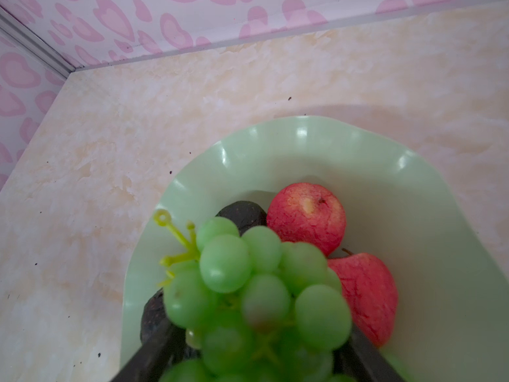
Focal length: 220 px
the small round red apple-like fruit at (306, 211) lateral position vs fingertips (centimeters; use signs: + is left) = -3.7
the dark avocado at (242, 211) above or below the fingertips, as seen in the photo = above
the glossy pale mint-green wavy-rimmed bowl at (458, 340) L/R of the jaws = right
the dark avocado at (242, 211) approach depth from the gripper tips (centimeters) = 8.5
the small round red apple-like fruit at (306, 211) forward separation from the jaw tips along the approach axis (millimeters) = 68
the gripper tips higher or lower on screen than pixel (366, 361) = higher
